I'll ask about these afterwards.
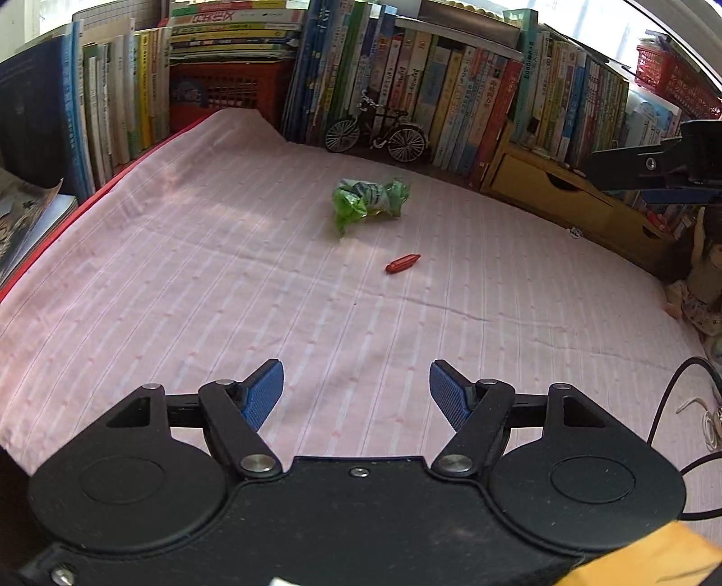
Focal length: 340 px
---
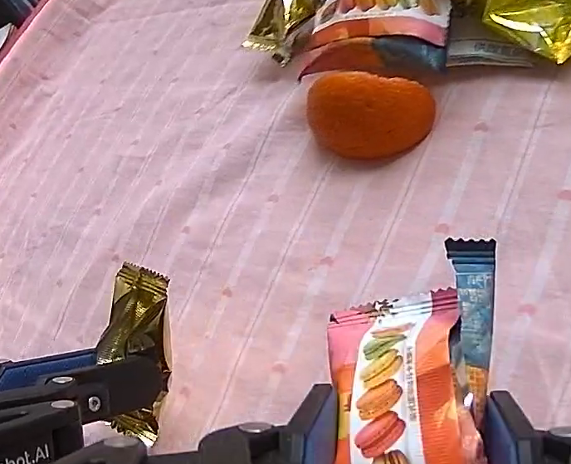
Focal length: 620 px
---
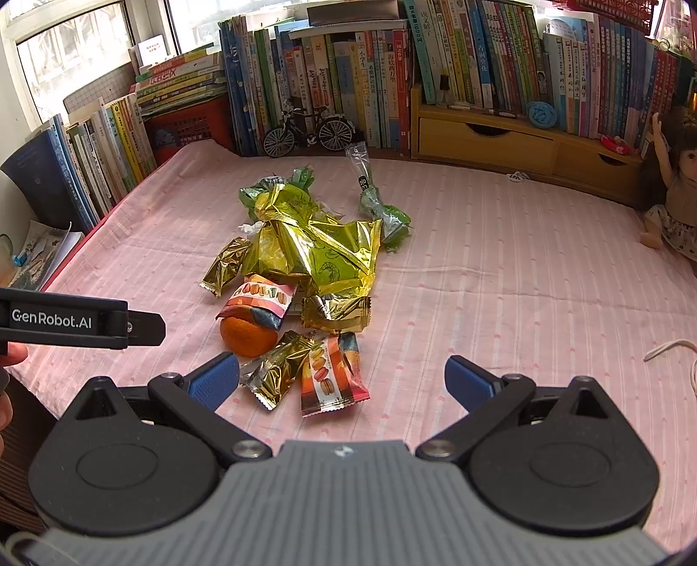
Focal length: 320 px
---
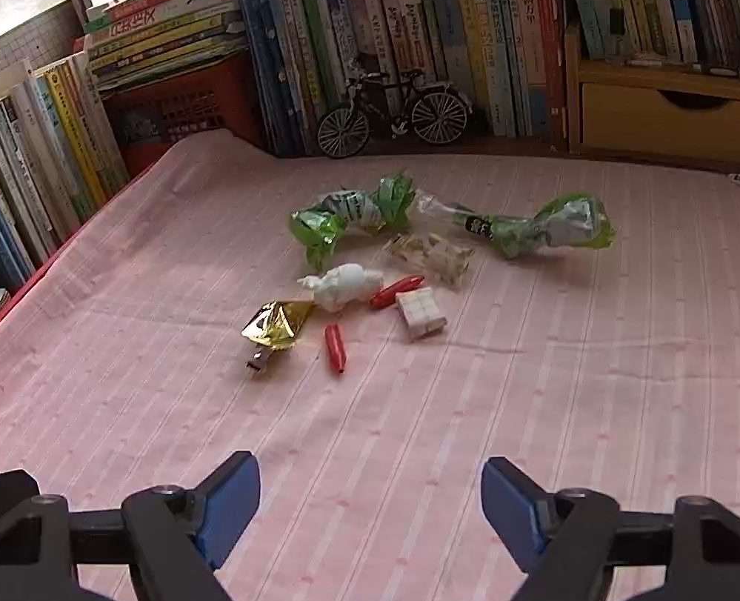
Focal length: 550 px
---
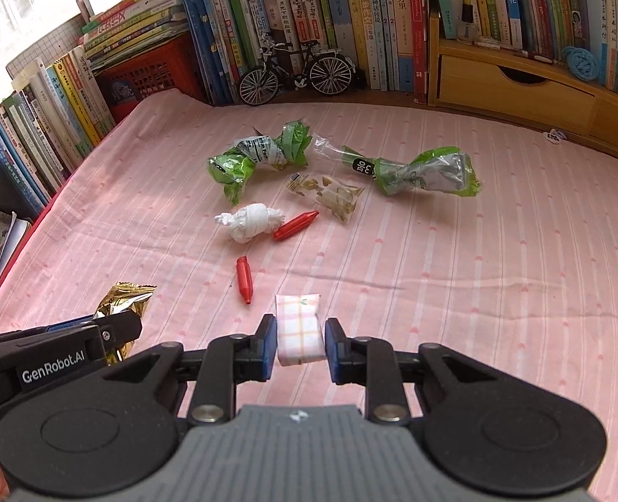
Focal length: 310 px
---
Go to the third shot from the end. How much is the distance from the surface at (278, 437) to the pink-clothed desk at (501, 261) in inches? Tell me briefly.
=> ~12.1in
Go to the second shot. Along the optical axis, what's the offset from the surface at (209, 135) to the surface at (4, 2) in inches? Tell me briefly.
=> It's 7.8in farther away.
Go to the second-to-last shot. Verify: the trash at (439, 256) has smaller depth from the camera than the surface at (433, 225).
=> yes
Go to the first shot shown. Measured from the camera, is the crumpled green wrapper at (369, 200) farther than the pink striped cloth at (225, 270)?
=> yes
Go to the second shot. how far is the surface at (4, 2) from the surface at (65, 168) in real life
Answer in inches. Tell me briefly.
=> Looks like 10.0in.
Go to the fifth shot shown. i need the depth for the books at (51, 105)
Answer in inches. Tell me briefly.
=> It's about 14.4in away.
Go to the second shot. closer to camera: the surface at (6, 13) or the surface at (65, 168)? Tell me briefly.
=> The surface at (65, 168) is the nearer one.
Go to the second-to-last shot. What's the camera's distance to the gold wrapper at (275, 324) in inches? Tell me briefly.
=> That's 15.2in.
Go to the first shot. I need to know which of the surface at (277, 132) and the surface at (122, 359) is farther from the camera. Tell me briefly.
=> I'd go with the surface at (277, 132).
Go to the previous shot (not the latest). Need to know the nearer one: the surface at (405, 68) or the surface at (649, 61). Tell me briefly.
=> The surface at (649, 61) is nearer.
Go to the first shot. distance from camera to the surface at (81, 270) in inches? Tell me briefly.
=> The depth is 10.6in.
